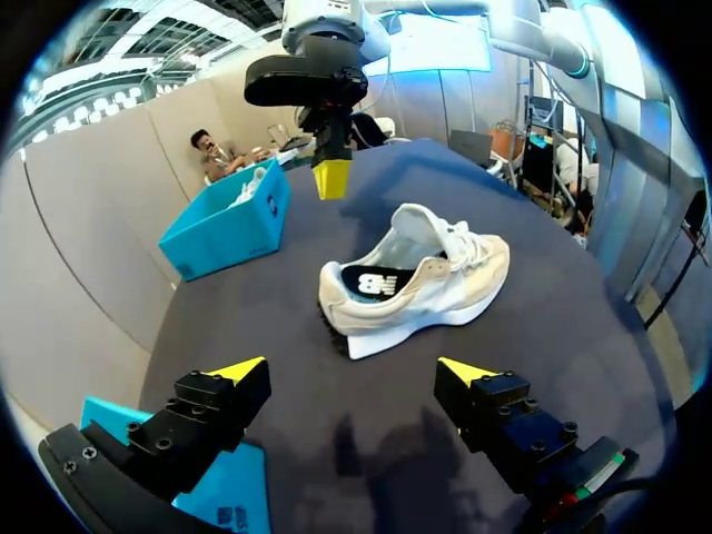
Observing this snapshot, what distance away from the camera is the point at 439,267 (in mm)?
236

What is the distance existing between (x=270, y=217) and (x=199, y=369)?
36.5 centimetres

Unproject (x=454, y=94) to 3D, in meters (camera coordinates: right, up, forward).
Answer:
(0.950, 1.685, 1.588)

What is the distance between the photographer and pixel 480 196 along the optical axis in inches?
20.07

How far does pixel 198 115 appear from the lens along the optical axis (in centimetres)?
166.9

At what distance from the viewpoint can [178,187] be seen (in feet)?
5.989

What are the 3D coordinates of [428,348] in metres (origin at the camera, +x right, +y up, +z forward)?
(0.096, -0.097, 0.279)

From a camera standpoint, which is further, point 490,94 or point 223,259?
point 490,94

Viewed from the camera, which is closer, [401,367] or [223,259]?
[401,367]

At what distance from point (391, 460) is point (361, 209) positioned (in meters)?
0.520

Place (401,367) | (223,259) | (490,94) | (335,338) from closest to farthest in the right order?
(401,367), (335,338), (223,259), (490,94)

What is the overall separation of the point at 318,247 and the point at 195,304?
0.320 meters

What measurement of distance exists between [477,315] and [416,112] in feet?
7.311

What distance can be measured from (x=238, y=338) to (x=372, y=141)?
160.5 centimetres

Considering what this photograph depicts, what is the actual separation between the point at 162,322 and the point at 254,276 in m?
0.288

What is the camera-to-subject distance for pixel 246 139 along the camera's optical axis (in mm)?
2112

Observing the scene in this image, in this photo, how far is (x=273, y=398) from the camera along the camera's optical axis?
27.0 centimetres

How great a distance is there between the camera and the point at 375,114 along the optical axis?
188.1 cm

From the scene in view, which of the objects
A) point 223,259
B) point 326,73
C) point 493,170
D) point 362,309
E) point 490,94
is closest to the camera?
point 326,73

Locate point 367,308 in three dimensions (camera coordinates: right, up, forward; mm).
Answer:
(15, -38, 244)

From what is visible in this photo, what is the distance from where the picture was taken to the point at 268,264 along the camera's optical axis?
48.8 cm

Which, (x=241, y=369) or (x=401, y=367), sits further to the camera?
(x=401, y=367)

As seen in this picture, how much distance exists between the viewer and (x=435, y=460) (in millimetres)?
178
